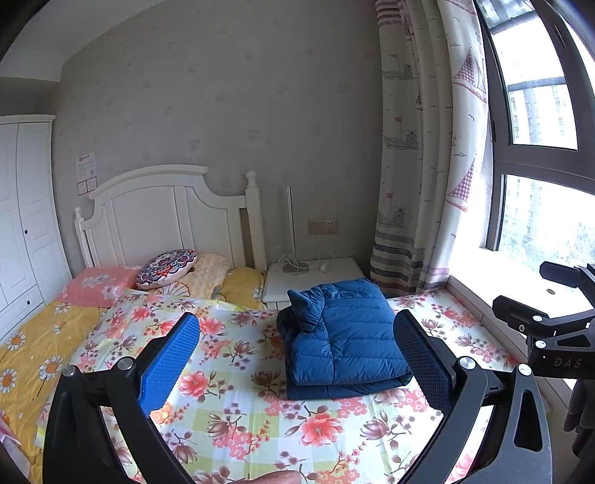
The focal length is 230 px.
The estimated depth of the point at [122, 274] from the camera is 1212 millimeters.
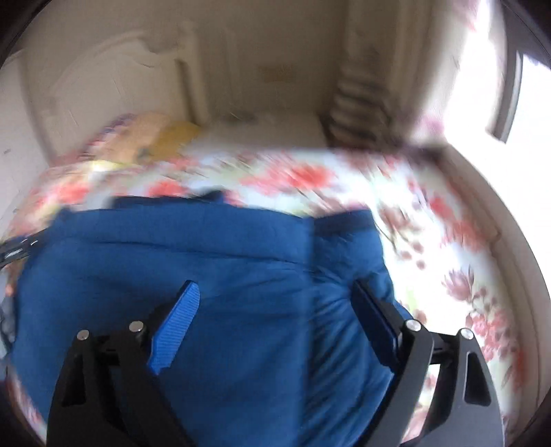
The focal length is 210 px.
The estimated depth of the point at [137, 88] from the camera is 793 millimeters.
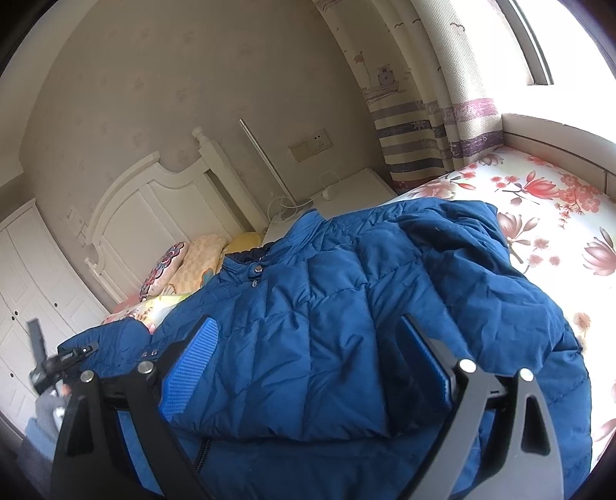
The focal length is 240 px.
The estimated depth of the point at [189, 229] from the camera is 1157 millimeters.
